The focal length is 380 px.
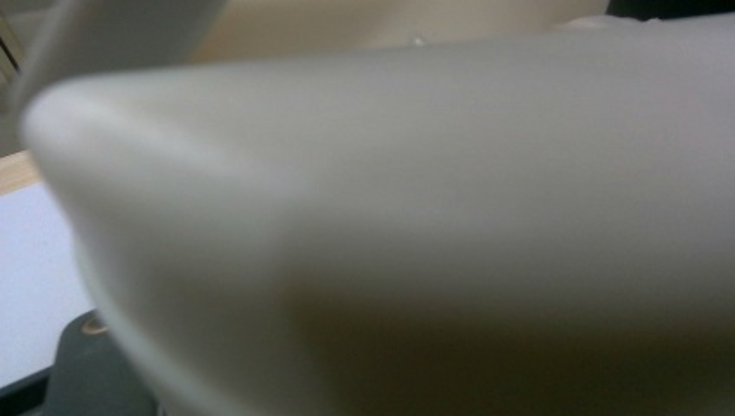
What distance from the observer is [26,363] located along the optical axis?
0.438ft

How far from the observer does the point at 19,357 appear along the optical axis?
135 millimetres

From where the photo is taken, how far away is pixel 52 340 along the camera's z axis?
0.459 ft

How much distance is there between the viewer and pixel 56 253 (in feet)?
0.575

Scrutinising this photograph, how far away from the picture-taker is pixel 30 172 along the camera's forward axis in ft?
0.873

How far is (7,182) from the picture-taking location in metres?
0.257

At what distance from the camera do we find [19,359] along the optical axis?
134 millimetres
